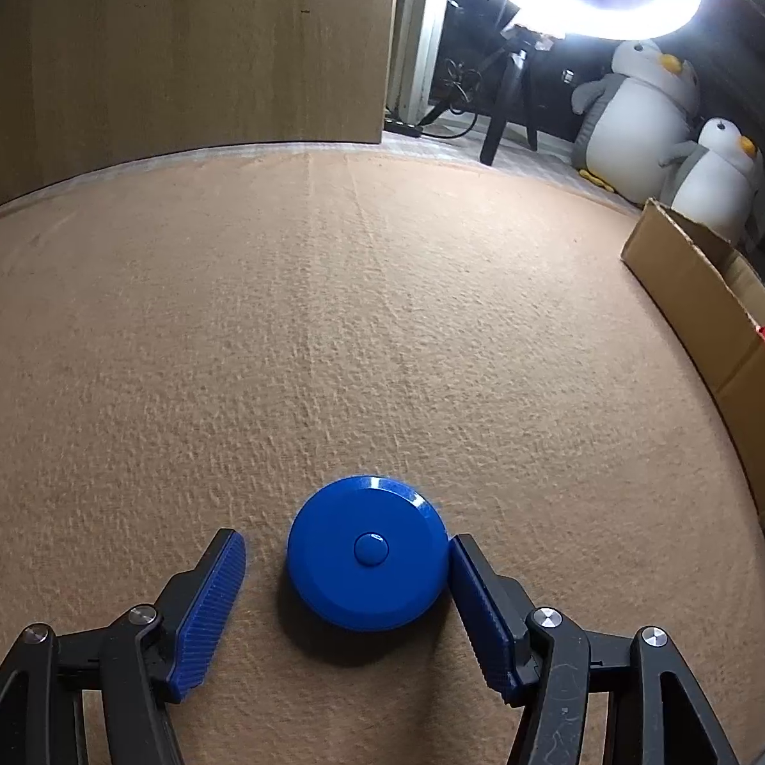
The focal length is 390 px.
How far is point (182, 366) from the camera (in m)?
0.159
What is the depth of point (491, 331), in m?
0.184
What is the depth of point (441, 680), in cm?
10.4
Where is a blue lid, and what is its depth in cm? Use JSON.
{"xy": [366, 546], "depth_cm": 10.7}
